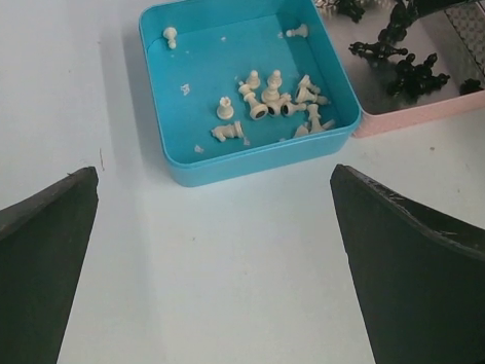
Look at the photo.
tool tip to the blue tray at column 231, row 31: 34.7 cm.
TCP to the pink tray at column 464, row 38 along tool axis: 28.2 cm.
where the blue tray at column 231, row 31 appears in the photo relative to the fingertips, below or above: Above.
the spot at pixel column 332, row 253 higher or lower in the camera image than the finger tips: Lower.
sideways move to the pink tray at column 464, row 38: 28.0 cm to the right.
